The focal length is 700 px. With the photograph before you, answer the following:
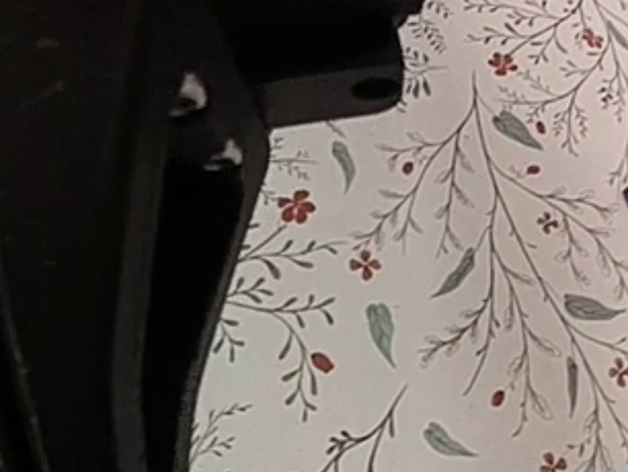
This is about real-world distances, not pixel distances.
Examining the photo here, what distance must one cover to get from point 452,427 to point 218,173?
241 mm

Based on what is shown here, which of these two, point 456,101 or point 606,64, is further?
point 606,64

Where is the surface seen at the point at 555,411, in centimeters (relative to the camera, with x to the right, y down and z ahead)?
(11.6, 8.1, 31.3)

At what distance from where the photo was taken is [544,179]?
1.223ft

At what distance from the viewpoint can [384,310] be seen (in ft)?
1.087

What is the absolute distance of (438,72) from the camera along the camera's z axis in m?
0.403

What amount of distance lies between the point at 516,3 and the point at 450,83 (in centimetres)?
9.4

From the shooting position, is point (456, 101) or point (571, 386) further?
point (456, 101)

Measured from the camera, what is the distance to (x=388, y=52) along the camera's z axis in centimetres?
10.2

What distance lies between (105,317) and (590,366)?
31.0 centimetres

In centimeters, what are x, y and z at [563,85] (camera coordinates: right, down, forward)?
(15.3, -9.4, 40.7)

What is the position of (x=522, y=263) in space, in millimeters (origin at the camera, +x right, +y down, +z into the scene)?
(106, 13, 348)

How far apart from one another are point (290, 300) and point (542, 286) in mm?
128

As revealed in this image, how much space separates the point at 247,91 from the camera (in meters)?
0.096

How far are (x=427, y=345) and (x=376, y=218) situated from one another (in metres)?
0.071

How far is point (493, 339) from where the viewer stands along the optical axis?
328 mm

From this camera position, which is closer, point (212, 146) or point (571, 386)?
point (212, 146)

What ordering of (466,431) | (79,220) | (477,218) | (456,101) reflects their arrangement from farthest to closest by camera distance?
(456,101)
(477,218)
(466,431)
(79,220)

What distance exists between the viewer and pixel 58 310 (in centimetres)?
6.1

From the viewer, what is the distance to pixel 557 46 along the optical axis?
42.2cm

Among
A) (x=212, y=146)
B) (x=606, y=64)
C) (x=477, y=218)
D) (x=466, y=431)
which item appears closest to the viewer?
(x=212, y=146)

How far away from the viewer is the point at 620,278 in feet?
1.142

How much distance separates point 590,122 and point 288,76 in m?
0.340
